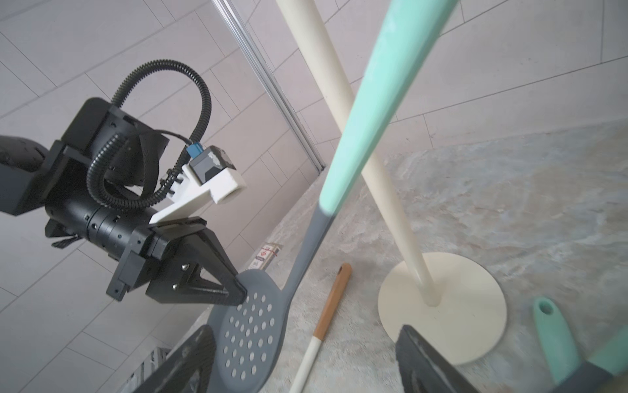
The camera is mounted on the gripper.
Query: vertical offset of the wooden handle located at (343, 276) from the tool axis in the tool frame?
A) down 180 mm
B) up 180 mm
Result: A) down 180 mm
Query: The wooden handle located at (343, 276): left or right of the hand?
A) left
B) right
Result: B) right
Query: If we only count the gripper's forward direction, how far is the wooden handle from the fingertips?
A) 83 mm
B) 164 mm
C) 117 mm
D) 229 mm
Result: D) 229 mm
